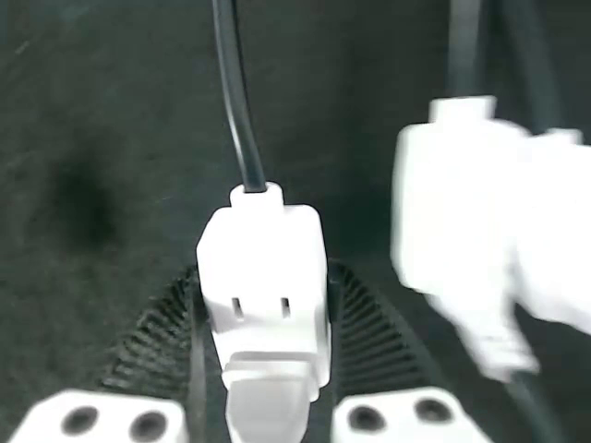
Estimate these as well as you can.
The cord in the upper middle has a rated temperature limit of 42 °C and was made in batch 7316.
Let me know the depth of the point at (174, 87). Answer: Close to 132 millimetres.
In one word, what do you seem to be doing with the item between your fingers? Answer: Grasping
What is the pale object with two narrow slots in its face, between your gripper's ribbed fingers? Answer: It is a white electrical socket on the end of a cord.
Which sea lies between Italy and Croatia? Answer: The Adriatic Sea
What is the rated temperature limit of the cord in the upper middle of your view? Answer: The cord's rated temperature limit is 42 °C.
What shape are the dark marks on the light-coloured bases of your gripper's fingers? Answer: Round
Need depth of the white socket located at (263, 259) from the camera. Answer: That's 106 millimetres.
